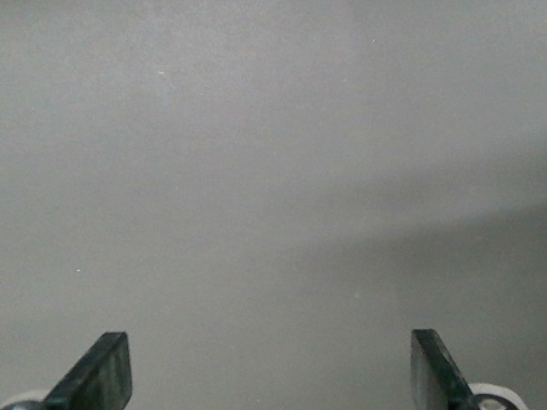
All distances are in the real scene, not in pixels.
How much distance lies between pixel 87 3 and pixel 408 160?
0.387 m

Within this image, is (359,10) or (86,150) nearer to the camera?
(359,10)

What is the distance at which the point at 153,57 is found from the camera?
1.710 feet

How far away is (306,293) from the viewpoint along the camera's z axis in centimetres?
57.6

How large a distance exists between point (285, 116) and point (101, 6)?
22.7 centimetres

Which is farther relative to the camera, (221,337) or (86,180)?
(221,337)

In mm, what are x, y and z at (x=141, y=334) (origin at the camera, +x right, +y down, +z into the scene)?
(-159, 156, 599)

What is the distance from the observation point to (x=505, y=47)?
498mm

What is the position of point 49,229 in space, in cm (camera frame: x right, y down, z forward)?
(-25.9, 2.7, 57.4)

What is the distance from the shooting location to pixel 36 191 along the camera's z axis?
56.4 cm

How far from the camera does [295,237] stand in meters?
0.560

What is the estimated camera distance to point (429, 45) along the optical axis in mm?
502

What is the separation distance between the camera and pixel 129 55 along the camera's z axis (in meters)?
0.522

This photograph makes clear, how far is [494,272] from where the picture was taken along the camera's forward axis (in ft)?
1.830

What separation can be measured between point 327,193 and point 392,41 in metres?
0.180

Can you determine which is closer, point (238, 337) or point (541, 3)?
point (541, 3)

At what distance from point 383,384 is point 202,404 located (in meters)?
0.227

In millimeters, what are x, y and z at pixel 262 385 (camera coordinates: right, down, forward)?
(-12, 223, 607)

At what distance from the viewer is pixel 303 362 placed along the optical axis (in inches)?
23.51

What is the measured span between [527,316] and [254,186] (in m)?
0.363

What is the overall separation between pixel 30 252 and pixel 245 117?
0.983 ft
